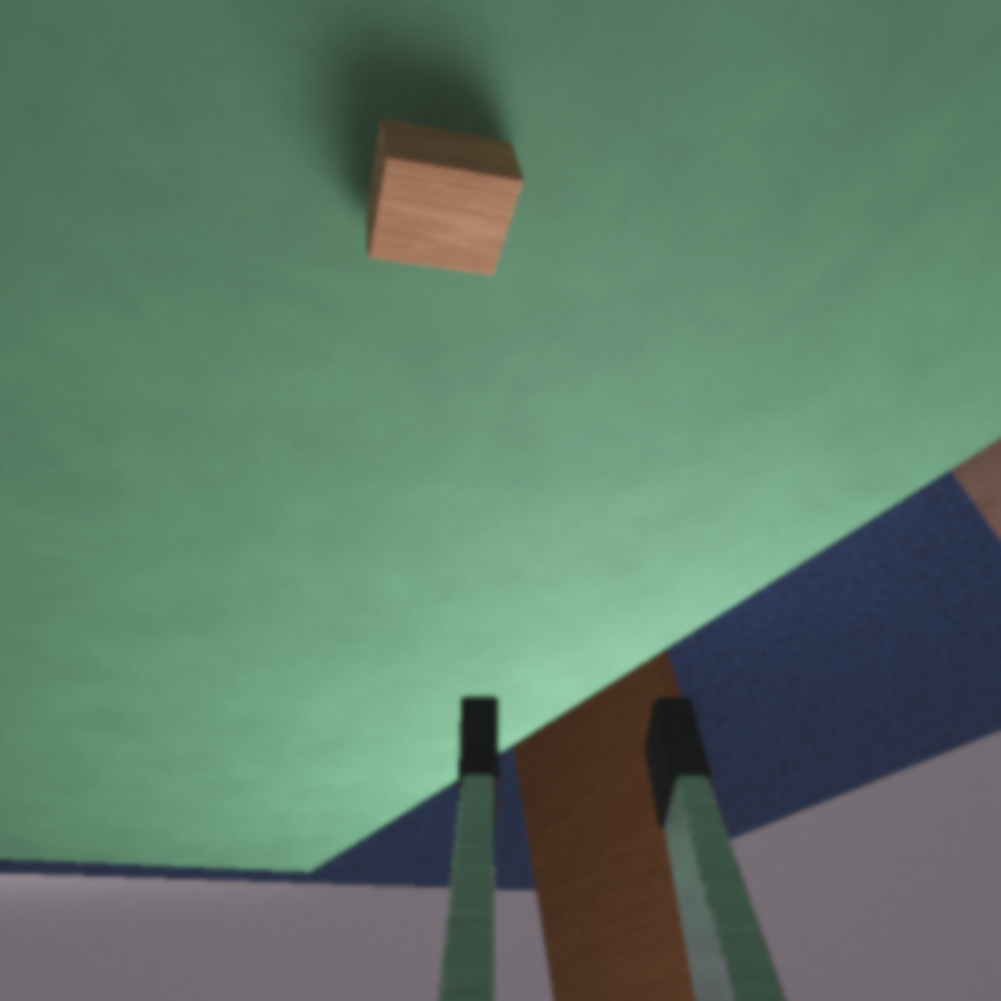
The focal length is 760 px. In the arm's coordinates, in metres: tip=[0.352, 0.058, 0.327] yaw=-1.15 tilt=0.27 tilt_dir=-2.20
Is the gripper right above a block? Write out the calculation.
Block: at (439, 197)
Going straight down, the gripper lands at: (437, 90)
Offset right in the picture: about -0.004 m
Offset up in the picture: about -0.028 m
Picture right, in the arm's axes = (cos(yaw), sin(yaw)) = (cos(-1.15), sin(-1.15)) = (0.408, -0.913)
Picture up, in the arm's axes = (-sin(yaw), cos(yaw)) = (0.913, 0.408)
Move = offset right * picture right + offset up * picture up = -0.004 * (0.408, -0.913) + (-0.028) * (0.913, 0.408) = (-0.027, -0.008) m
Target = tip + move = (0.352, 0.058) + (-0.027, -0.008) = (0.325, 0.050) m
Length of the move = sqrt((-0.027)^2 + (-0.008)^2) = 0.028 m
Lined up (within 0.02 m)? 0.028 >= 0.02, so no
